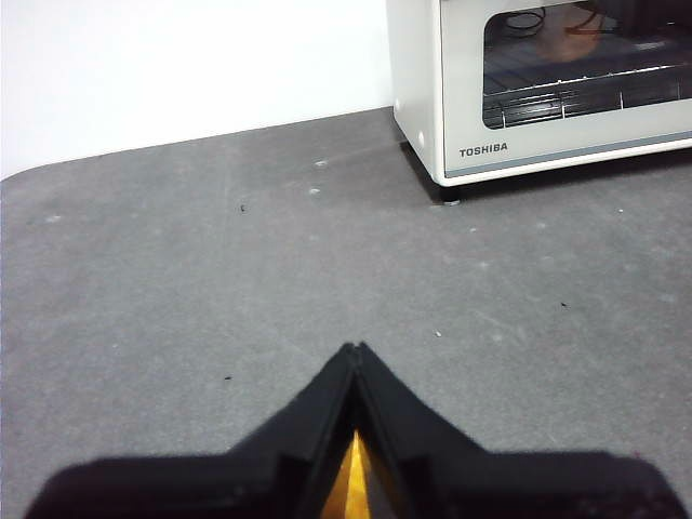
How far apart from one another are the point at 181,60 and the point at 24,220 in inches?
11.37

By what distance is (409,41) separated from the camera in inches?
17.17

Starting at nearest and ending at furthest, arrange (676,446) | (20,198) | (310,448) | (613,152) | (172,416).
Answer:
(310,448) → (676,446) → (172,416) → (613,152) → (20,198)

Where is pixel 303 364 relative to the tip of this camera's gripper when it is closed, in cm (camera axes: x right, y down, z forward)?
(-3.2, 3.5, 17.7)

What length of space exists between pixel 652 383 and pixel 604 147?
24.1cm

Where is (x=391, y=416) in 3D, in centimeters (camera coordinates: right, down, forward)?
(0.7, 2.9, 9.0)

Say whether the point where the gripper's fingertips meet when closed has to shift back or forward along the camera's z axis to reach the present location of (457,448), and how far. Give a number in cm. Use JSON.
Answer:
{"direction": "back", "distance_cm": 4.5}

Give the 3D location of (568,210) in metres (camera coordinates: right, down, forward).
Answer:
(0.180, -0.042, 0.415)

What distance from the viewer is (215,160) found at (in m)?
0.643

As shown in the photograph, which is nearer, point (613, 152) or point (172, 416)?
point (172, 416)

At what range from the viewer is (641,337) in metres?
0.283

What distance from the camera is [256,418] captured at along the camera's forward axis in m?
0.269

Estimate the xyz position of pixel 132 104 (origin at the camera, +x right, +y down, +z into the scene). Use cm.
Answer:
(-31.0, -21.8, 69.1)

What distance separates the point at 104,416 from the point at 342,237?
22.6 centimetres

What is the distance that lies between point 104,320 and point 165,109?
431mm

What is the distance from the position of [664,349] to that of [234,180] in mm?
458

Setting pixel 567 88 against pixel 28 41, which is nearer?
pixel 567 88

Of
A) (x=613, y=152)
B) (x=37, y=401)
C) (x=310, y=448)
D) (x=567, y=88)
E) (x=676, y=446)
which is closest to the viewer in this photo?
(x=310, y=448)

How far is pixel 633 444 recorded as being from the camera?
228 millimetres

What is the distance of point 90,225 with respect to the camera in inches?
20.41

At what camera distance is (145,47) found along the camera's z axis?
0.655m

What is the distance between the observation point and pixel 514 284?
0.340 metres

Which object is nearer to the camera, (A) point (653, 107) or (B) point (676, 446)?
(B) point (676, 446)

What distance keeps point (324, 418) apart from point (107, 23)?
2.330ft

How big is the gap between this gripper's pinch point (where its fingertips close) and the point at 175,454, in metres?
0.179

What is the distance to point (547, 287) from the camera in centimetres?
33.3

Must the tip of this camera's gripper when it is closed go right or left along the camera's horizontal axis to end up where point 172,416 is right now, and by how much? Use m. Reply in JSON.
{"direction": "left", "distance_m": 0.104}
